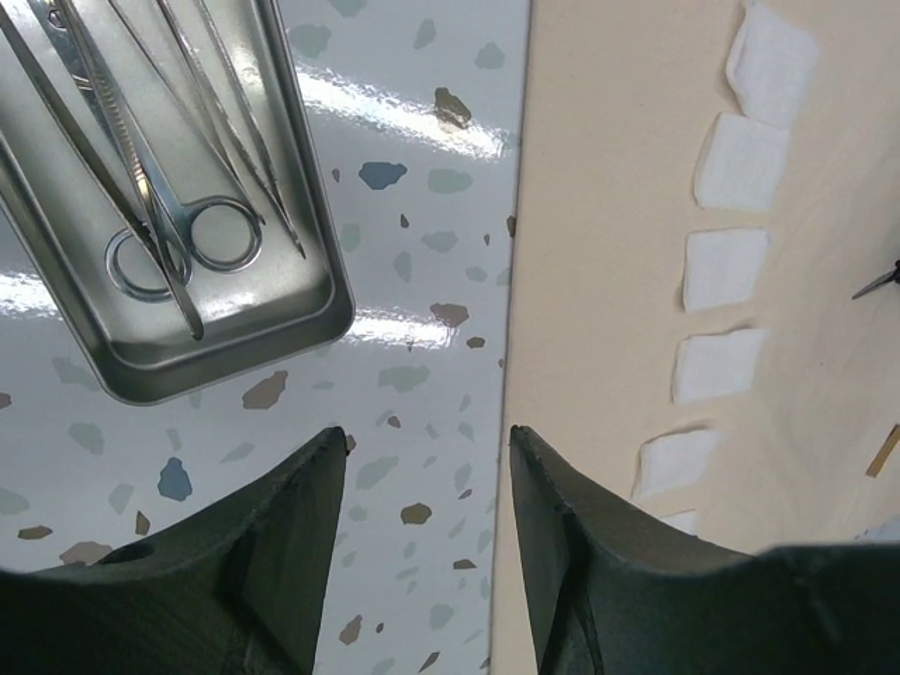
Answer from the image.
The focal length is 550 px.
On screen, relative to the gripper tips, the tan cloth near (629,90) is higher.
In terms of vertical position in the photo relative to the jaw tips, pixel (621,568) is further down.
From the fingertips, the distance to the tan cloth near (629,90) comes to 199 mm.
